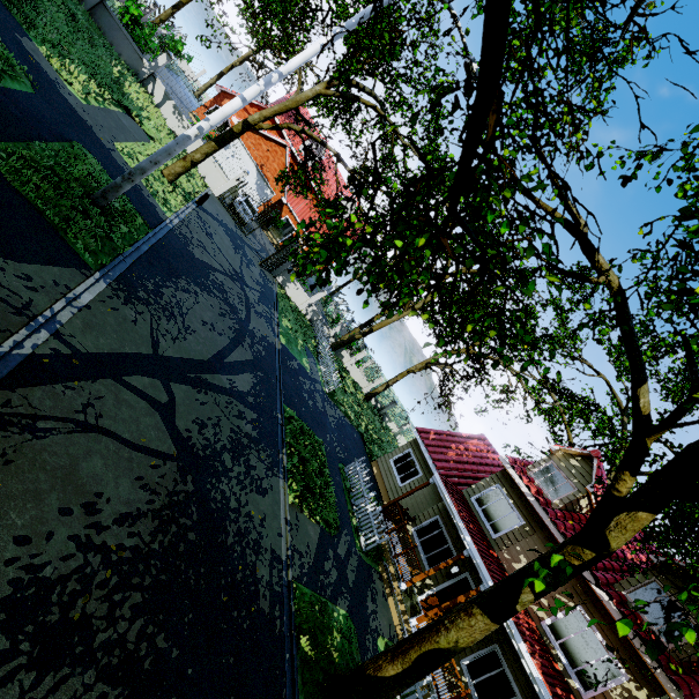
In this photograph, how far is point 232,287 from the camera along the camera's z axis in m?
16.7

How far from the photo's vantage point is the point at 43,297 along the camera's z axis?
6.46 metres

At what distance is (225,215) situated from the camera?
23586 mm

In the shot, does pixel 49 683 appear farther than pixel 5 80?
No

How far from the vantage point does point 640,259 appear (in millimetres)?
7412

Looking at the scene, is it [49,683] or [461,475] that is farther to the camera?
[461,475]

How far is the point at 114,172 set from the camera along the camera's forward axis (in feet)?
38.5

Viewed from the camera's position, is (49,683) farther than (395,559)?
No

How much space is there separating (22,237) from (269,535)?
777 cm

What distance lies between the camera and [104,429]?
6079 millimetres

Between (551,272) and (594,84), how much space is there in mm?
10056

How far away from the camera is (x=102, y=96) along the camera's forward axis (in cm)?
1434

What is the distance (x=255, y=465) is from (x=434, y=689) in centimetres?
881

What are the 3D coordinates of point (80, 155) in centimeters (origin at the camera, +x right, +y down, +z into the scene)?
(-713, -513, 999)

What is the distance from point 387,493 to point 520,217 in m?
18.2

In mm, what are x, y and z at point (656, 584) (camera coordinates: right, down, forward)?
(9556, 7309, 11242)

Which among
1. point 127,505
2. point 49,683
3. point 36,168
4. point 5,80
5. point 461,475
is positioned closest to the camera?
point 49,683

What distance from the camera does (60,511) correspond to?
4746mm

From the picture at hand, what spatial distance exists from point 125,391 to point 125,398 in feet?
0.53

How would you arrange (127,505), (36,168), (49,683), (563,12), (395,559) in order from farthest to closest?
1. (395,559)
2. (563,12)
3. (36,168)
4. (127,505)
5. (49,683)

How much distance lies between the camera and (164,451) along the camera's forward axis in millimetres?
7044

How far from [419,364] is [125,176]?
2498 centimetres

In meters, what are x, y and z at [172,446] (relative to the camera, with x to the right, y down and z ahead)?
(-3.50, 1.93, 7.32)
